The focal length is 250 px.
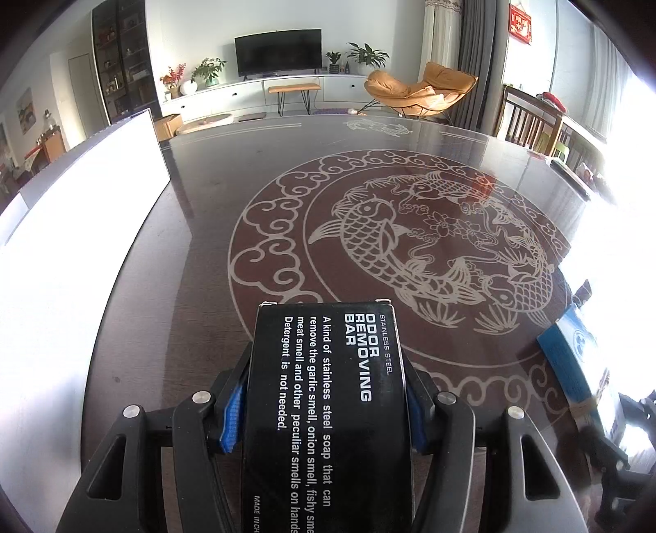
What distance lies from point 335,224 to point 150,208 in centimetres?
19.6

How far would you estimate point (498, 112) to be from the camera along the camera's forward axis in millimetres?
1408

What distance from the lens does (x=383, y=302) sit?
10.7cm

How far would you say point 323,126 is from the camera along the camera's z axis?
0.348 m

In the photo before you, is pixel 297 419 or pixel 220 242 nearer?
pixel 297 419

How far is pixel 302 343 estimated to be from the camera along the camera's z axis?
9.7 centimetres

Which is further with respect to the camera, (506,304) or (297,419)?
(506,304)

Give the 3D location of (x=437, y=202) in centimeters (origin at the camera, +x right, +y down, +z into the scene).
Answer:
(10.9, -7.7, 21.4)

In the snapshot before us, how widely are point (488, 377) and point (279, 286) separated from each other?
0.137 metres

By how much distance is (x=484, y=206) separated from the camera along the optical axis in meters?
0.216

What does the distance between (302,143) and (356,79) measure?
7.839ft

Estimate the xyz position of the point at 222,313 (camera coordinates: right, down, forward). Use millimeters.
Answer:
(-60, 18, 142)

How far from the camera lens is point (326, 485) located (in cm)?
6.0

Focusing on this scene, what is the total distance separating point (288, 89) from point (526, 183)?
2.228 metres

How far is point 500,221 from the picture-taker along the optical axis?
201 millimetres

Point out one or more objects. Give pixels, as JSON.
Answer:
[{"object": "blue box", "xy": [574, 369]}, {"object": "white panel", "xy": [74, 230]}]

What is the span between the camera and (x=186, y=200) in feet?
0.725
